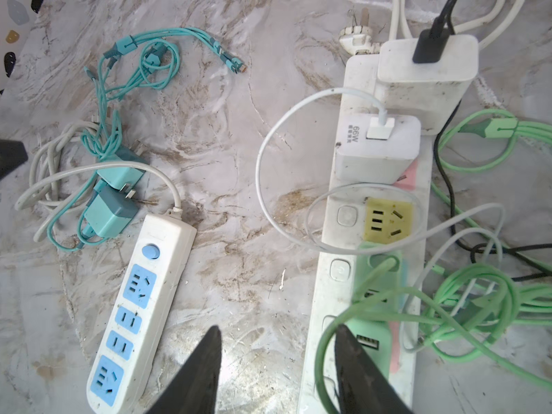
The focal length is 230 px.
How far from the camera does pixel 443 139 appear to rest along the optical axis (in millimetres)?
192

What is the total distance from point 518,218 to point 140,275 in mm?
345

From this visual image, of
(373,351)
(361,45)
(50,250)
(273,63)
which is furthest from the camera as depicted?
(50,250)

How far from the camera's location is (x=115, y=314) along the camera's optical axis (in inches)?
9.55

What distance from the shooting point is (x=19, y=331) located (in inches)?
12.55

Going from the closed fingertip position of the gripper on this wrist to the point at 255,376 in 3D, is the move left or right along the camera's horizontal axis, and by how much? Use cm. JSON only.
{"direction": "left", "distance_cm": 2.0}

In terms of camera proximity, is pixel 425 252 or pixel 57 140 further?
pixel 57 140

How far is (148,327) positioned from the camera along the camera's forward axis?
232 mm

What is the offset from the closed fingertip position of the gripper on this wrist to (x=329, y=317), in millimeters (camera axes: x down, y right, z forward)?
(31, 41, 87)

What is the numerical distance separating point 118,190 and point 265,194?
0.618 feet

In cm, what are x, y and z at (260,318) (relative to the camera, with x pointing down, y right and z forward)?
(10.2, -1.5, 22.9)

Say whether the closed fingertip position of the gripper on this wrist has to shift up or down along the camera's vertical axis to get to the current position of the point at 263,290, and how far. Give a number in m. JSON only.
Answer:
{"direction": "down", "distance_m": 0.028}

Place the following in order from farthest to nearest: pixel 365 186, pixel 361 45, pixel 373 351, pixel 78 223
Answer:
pixel 78 223
pixel 361 45
pixel 365 186
pixel 373 351

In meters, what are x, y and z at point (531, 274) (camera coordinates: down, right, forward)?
(0.048, 0.195, 0.175)

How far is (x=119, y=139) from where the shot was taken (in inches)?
11.40

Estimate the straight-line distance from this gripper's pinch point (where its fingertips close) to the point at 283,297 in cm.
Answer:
13.5

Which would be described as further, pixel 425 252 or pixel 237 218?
pixel 237 218

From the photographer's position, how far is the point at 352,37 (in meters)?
0.231

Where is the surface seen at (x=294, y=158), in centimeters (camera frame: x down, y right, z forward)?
(-4.9, 1.9, 24.8)

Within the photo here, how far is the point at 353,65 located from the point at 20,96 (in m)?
0.573

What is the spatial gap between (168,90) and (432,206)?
34.1 cm

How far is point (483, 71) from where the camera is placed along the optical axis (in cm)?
21.0

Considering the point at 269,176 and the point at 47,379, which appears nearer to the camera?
the point at 269,176

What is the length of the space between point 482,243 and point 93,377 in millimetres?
376

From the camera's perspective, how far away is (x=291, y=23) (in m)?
0.280

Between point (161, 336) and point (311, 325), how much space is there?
17.4 cm

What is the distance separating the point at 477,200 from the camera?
0.638 ft
